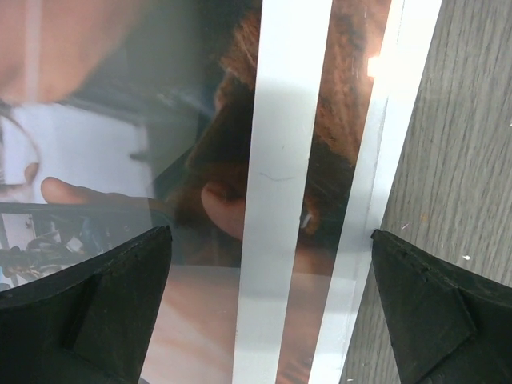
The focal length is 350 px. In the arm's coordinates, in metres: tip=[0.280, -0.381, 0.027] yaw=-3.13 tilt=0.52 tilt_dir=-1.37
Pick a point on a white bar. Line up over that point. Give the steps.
White bar: pixel (294, 20)
Spot straight below the gripper: (273, 225)
Offset right in the picture ≈ 0.009 m
Offset up in the picture ≈ 0.085 m
Picture right, in the arm's axes = (cos(yaw), sin(yaw)) = (cos(-3.13), sin(-3.13)) = (-1.000, -0.012)
Picture up, in the arm's axes = (-sin(yaw), cos(yaw)) = (0.012, -1.000)
Move = offset right × picture right + offset up × picture up = 0.009 × (-1.000, -0.012) + 0.085 × (0.012, -1.000) = (-0.008, -0.085) m
Target = tip + move = (0.280, -0.381) + (-0.008, -0.085) = (0.272, -0.466) m
Length of the move = √((-0.008)² + (-0.085)²) = 0.085 m
Lined up before the move (within 0.02 m)? 0.085 ≥ 0.02, so no
